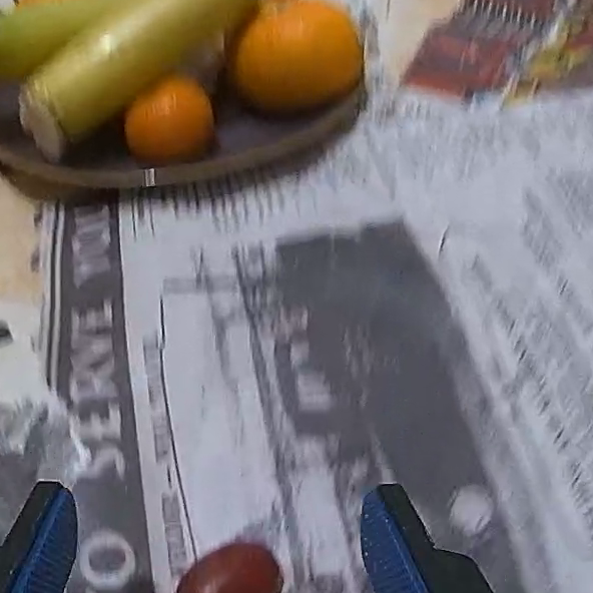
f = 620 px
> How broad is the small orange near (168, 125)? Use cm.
3.6
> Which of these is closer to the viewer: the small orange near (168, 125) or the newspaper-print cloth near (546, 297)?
newspaper-print cloth
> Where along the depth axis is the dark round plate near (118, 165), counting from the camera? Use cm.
24.6
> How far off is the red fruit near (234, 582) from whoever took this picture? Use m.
0.149
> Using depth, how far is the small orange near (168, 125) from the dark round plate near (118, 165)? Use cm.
2.7
